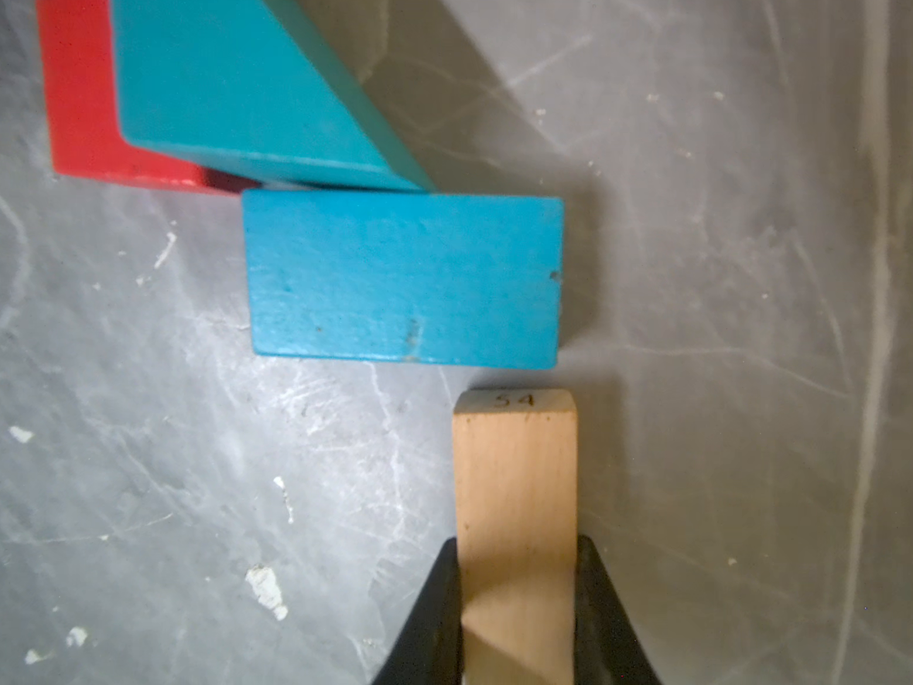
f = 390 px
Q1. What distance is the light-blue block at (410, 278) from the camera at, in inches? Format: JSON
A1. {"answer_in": 2.8}

